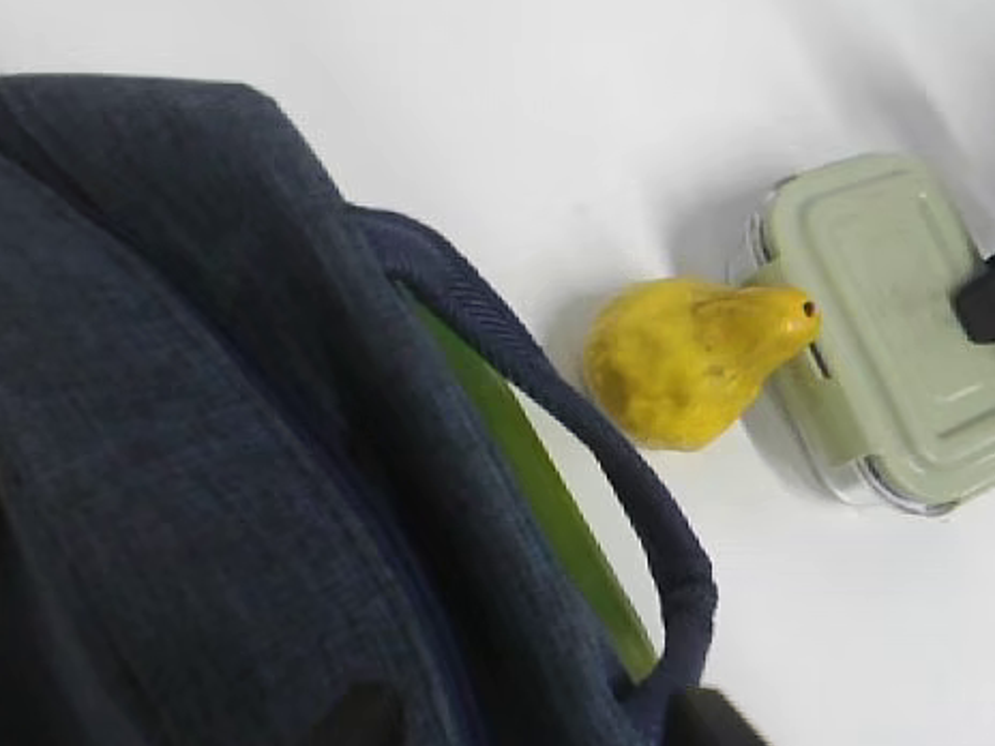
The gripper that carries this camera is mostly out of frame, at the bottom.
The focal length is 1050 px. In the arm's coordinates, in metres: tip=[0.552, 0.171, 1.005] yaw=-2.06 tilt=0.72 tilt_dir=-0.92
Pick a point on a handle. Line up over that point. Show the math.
Handle: pixel (412, 251)
Going straight down, the gripper lands at: (257, 742)
Error right in the image ~ 0.002 m
Error up in the image ~ 0.098 m
Image right, in the arm's axes = (cos(yaw), sin(yaw)) = (cos(-2.06), sin(-2.06)) = (-0.470, -0.883)
Image up, in the arm's axes = (-sin(yaw), cos(yaw)) = (0.883, -0.470)
Move = error right * image right + error up * image up = 0.002 * (-0.470, -0.883) + 0.098 * (0.883, -0.470) = (0.086, -0.048) m
New position = tip + move = (0.552, 0.171) + (0.086, -0.048) = (0.638, 0.123) m
Length of the move = sqrt(0.086**2 + (-0.048)**2) = 0.098 m
Lined up before moving (within 0.02 m)? 0.098 >= 0.02, so no
